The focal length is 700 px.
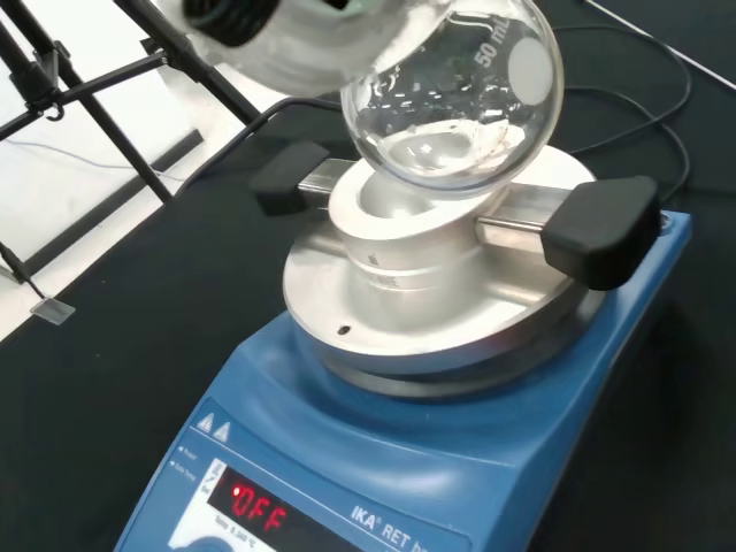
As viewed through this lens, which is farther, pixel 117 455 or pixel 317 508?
pixel 117 455

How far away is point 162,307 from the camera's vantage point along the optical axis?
0.51 meters

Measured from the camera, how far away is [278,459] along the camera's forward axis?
11.43 inches

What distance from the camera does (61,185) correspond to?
2219 millimetres

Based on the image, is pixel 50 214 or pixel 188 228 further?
pixel 50 214

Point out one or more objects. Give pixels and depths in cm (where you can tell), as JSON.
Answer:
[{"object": "glass bulb", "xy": [454, 94]}, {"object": "black knob", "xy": [604, 228], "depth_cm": 23.1}, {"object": "silver block", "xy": [434, 282], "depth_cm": 27.6}]

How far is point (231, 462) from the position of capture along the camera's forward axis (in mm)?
302

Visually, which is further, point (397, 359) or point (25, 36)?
point (25, 36)

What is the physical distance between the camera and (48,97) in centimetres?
72.7

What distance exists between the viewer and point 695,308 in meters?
0.35

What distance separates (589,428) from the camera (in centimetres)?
27.7

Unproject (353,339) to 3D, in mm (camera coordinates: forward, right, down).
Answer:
(272, -7, 24)

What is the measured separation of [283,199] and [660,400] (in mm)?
196

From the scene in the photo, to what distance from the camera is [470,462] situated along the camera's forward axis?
250 millimetres

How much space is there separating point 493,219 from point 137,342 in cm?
30.9

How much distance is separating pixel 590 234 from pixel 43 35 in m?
0.83

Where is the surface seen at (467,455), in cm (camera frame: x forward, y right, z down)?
(25.2, 3.4, 6.4)

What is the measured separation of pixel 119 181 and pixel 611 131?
210.2 centimetres
